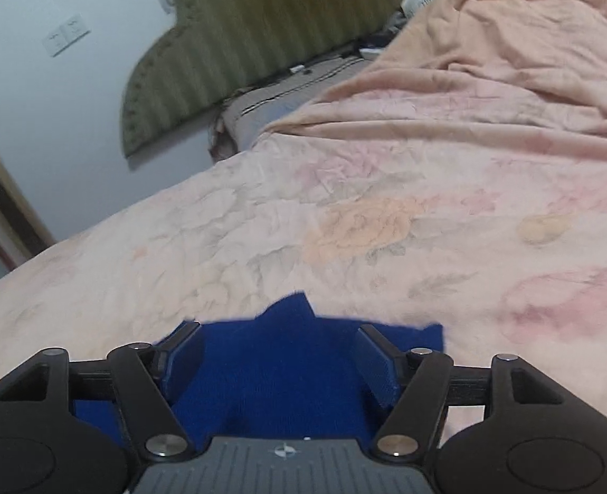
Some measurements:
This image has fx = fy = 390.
Input: Which sits further from the lens, point (589, 89) or point (446, 367)?
Options: point (589, 89) | point (446, 367)
Output: point (589, 89)
Input: Could you estimate how far point (146, 64) is from the camera?
Options: 117 centimetres | 207 centimetres
Output: 117 centimetres
Input: Tell me how much more distant point (170, 305) is than point (236, 362).
Options: 11 centimetres | 7 centimetres
Output: 11 centimetres
Input: Quick one: depth of point (580, 135)?
Options: 51 centimetres | 26 centimetres
Output: 26 centimetres
Input: depth of point (62, 62)
Options: 12 centimetres | 53 centimetres | 25 centimetres | 110 centimetres
Output: 110 centimetres
Input: how far is point (62, 62) from point (589, 89) in real life
Options: 79 centimetres | 149 centimetres | 282 centimetres | 42 centimetres
Output: 149 centimetres
